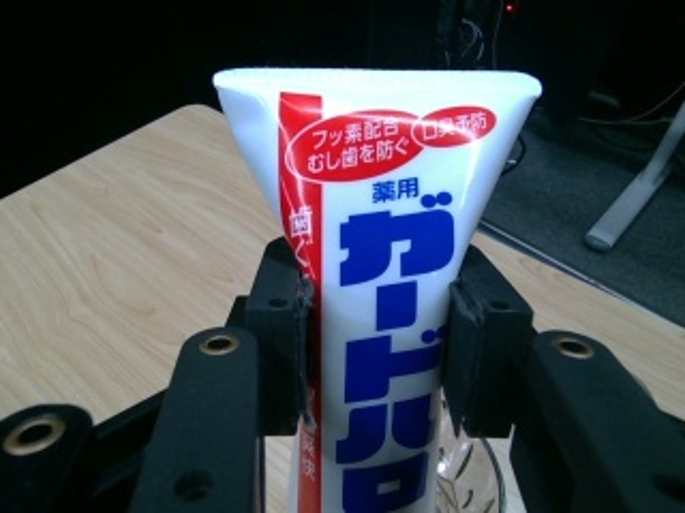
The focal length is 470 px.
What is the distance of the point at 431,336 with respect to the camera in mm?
89

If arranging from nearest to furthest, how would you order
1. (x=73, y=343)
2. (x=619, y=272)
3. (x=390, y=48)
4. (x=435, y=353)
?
1. (x=435, y=353)
2. (x=73, y=343)
3. (x=619, y=272)
4. (x=390, y=48)

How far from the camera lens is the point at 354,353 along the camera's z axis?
0.09 metres

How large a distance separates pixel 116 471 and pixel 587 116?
6.453ft

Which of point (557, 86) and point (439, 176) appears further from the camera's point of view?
point (557, 86)

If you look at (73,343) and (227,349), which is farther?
(73,343)

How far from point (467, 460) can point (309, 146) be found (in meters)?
0.17

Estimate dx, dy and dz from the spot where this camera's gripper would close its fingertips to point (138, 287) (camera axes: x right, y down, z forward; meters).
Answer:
(-0.176, 0.019, 0.269)

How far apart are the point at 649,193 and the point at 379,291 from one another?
5.222 feet

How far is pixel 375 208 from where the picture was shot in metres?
0.08

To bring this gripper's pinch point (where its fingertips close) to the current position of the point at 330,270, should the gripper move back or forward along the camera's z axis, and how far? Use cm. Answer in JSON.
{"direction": "back", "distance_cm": 3.0}

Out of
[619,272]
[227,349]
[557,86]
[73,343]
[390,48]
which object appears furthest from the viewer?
[557,86]

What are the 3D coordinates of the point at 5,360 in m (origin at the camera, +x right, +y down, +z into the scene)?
(-0.251, 0.077, 0.338)

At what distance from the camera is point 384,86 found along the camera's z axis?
7.7 cm

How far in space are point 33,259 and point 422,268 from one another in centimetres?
43.6

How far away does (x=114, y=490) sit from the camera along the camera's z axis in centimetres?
6.0

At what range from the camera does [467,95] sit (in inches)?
3.04

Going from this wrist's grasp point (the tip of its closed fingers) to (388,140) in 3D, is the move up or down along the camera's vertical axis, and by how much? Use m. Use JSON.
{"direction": "up", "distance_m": 0.026}

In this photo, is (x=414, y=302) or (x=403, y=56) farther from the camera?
(x=403, y=56)

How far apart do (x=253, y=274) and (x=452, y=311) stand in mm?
316

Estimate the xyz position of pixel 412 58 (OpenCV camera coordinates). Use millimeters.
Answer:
(212, -603, 1418)

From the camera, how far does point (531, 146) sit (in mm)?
1612

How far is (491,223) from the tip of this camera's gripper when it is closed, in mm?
1323

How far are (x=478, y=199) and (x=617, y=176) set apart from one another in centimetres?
165.5

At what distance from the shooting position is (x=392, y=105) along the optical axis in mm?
76

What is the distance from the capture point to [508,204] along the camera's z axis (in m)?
1.42

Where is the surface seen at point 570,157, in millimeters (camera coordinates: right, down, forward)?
(760, -333, 1564)
